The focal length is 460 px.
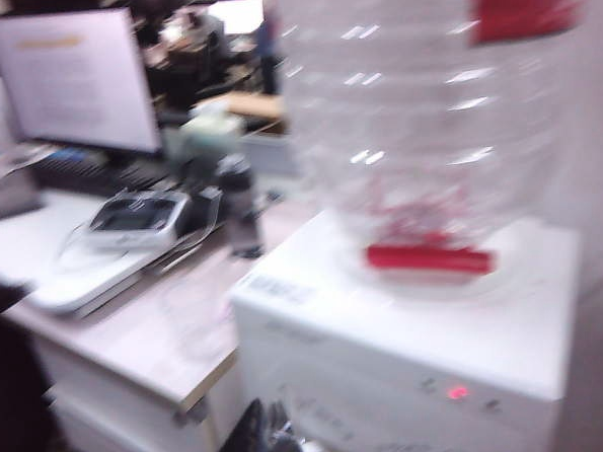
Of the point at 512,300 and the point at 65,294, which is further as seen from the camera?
the point at 65,294

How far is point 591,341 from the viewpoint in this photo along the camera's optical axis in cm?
59.6

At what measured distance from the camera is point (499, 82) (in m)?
0.310

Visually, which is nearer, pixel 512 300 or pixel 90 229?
pixel 512 300

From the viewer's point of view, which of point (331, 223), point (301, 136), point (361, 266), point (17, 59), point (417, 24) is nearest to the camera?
point (417, 24)

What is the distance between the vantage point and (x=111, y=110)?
1.041 meters

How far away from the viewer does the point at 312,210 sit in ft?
3.621

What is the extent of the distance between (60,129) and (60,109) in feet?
0.184

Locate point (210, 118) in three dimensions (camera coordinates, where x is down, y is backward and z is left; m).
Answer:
(-0.289, -1.235, 0.244)

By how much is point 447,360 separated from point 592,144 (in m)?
0.318

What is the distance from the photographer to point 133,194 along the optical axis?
40.65 inches

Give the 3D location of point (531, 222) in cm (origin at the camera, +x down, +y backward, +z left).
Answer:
(-0.4, -53.1, -26.5)

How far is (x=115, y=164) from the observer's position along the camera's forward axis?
4.015ft

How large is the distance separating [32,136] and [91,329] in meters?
0.737

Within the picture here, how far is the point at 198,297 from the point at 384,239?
494mm

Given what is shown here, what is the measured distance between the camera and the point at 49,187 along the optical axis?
1.175 meters

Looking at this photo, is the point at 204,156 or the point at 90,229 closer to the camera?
the point at 90,229

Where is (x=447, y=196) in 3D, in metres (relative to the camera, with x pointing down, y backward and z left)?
(-0.022, -0.345, -0.110)

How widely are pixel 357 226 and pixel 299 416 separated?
214mm

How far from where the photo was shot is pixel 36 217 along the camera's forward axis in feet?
3.367

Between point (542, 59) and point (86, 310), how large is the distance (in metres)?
0.741

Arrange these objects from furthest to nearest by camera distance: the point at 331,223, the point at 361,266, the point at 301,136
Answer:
the point at 331,223
the point at 361,266
the point at 301,136

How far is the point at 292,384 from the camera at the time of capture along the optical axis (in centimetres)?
46.4
